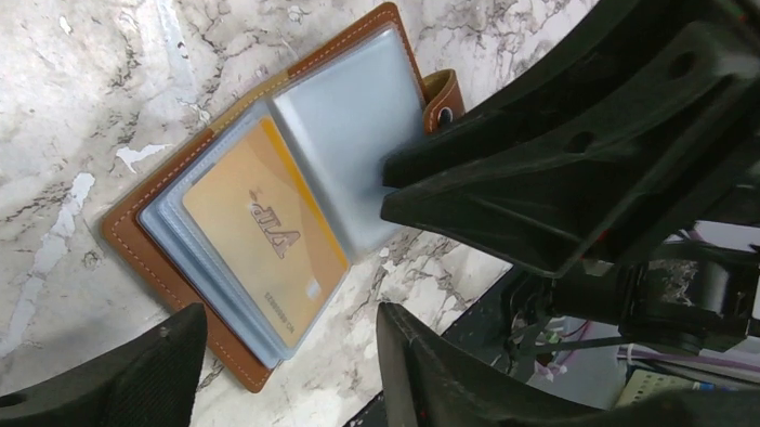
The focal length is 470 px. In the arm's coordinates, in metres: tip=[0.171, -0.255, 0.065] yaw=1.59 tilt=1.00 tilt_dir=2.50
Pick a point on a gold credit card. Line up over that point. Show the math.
Gold credit card: pixel (250, 204)
Going straight down, the gripper lands at: (213, 290)
Gap right in the picture ≈ 0.018 m
Gap up in the picture ≈ 0.033 m
Picture right, in the arm's axes = (cos(yaw), sin(yaw)) = (cos(1.59), sin(1.59)) = (-0.019, 1.000)
Picture up, in the arm's axes = (-sin(yaw), cos(yaw)) = (-1.000, -0.019)
Move = gap right * picture right + gap up * picture up = 0.018 * (-0.019, 1.000) + 0.033 * (-1.000, -0.019) = (-0.033, 0.017) m
New position = tip + move = (0.171, -0.255) + (-0.033, 0.017) = (0.138, -0.238) m
Length of the move = sqrt((-0.033)^2 + 0.017^2) = 0.037 m
Lined up already (within 0.02 m)? 0.037 >= 0.02, so no
